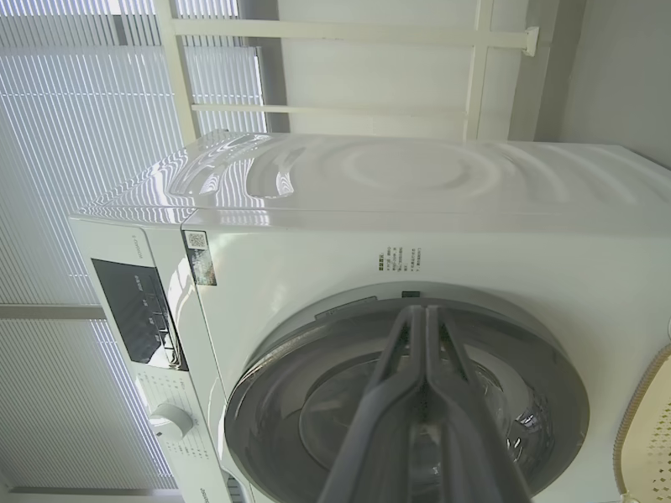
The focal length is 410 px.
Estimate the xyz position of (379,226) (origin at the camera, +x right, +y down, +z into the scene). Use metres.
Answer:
(0.046, -0.026, 0.429)

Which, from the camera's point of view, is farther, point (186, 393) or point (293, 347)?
point (186, 393)

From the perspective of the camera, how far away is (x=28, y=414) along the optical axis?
188.2 centimetres

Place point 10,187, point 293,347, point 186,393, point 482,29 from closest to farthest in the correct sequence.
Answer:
point 293,347
point 186,393
point 482,29
point 10,187

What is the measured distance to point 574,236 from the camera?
0.39 metres

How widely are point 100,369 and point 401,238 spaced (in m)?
1.66

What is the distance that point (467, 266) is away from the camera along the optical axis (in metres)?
0.43

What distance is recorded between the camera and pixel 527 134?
1.00 meters

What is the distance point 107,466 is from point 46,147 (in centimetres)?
144.9

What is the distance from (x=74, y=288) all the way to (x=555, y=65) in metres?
1.63

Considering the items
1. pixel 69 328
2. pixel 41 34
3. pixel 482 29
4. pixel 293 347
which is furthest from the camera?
pixel 69 328

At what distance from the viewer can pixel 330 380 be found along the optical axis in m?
0.51

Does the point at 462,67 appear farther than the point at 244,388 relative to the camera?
Yes

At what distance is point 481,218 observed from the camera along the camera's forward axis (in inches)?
16.97

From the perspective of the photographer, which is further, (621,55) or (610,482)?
(621,55)

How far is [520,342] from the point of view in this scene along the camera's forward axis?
15.92 inches

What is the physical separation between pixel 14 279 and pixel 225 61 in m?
1.06

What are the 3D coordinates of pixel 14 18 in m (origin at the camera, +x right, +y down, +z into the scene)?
(-0.809, -0.592, 1.153)

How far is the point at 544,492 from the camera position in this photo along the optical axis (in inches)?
23.64

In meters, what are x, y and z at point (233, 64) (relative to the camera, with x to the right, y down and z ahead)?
(-0.259, -0.486, 1.120)

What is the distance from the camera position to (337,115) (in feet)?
3.77

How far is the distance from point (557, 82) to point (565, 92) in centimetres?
3.4

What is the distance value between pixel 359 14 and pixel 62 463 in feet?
7.29
